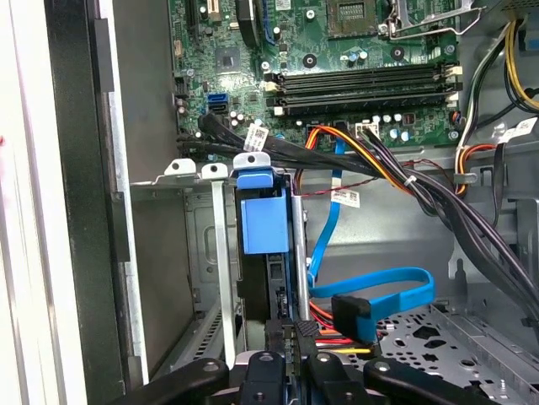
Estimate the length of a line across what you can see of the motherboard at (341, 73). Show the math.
Real size ≈ 24.1 cm
Opposite edges: (173, 73), (460, 73)
Size in pixels = 460 - 173 = 287 px
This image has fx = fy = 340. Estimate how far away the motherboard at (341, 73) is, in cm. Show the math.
Depth = focal length × real size / size in pixels = 340 × 24.1 / 287 = 28.6 cm
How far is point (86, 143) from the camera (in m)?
0.14
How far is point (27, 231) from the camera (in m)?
0.34
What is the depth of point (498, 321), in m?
0.26
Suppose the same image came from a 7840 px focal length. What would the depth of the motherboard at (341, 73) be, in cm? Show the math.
Depth = focal length × real size / size in pixels = 7840 × 24.1 / 287 = 658.3 cm
